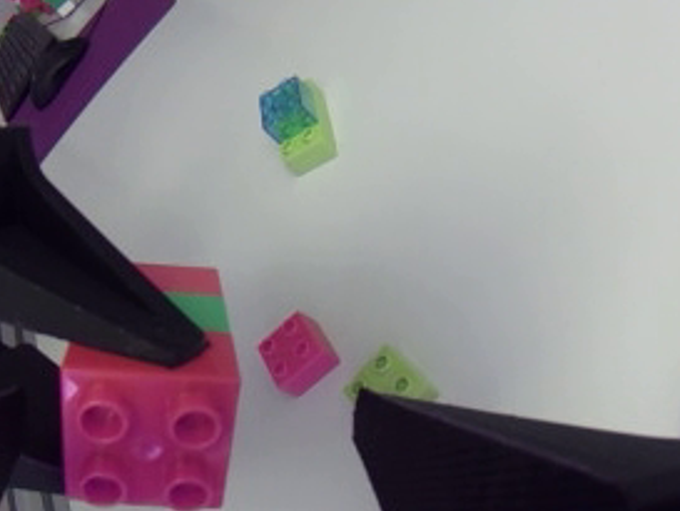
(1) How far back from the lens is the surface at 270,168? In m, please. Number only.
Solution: 0.394
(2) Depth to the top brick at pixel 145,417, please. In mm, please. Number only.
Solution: 91
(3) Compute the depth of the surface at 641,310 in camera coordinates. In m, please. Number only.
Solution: 0.225
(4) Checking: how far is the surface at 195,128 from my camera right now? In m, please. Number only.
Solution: 0.473
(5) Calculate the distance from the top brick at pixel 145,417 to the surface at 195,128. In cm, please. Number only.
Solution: 41.7
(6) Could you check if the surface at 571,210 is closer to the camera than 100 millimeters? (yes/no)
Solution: no
